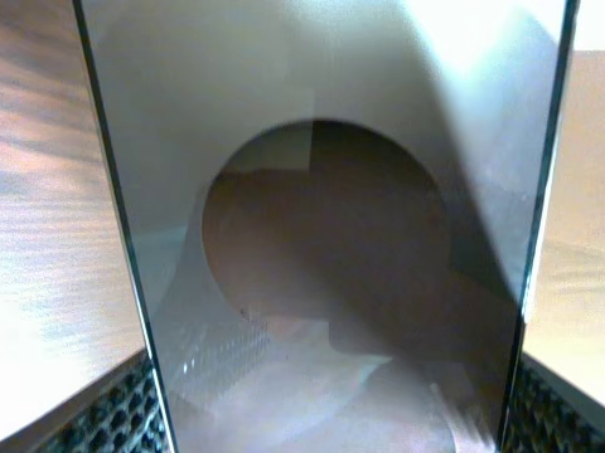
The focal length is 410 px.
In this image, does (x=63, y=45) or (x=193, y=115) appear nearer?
(x=193, y=115)

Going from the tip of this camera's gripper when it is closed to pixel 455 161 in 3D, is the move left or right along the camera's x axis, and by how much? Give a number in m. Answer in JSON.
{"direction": "right", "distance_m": 0.017}

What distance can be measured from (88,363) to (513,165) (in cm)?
24.9

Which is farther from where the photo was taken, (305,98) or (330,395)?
(330,395)

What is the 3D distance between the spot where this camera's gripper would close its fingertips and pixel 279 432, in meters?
0.02

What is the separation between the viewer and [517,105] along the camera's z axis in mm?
62

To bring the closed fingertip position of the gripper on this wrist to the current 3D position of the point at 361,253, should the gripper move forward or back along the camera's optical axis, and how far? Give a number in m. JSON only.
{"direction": "back", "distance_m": 0.017}

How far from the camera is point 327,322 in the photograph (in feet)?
0.28

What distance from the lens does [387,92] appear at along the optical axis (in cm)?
6.6

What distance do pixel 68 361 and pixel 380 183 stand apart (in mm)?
227

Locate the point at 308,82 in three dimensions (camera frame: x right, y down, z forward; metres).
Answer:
(0.001, -0.024, 0.068)

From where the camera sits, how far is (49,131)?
0.652ft

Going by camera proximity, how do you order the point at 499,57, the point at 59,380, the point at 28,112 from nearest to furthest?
the point at 499,57 < the point at 28,112 < the point at 59,380

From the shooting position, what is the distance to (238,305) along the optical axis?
8.5cm

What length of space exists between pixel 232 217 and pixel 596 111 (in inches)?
37.29

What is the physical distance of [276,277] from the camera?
0.08m

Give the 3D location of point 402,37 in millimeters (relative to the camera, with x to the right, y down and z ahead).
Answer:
(16, -30, 63)

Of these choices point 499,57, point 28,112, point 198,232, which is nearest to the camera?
point 499,57

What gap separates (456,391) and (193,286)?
0.197 ft

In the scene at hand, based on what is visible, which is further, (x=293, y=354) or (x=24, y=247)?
(x=24, y=247)

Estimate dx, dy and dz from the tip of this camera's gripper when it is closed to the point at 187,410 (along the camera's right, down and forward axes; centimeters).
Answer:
(-3.5, 0.8, 0.1)

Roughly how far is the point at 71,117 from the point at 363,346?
0.19 metres

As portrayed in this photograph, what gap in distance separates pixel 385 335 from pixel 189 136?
0.05 m

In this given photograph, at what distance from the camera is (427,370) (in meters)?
0.09

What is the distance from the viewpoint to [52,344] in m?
0.22

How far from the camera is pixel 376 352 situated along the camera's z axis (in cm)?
8.5

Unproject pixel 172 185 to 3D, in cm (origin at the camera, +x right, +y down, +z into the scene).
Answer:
(-2.4, -0.7, 7.7)
